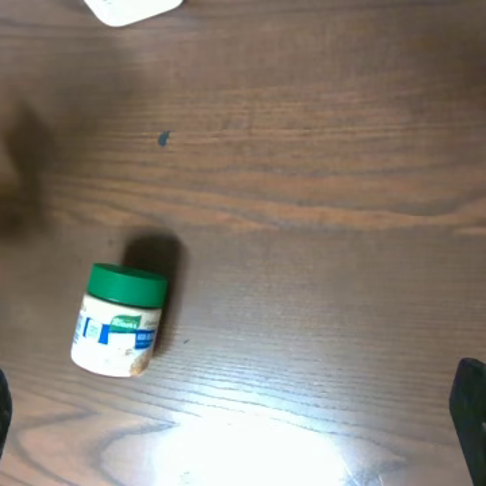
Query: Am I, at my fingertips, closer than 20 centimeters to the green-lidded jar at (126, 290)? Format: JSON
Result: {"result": false}
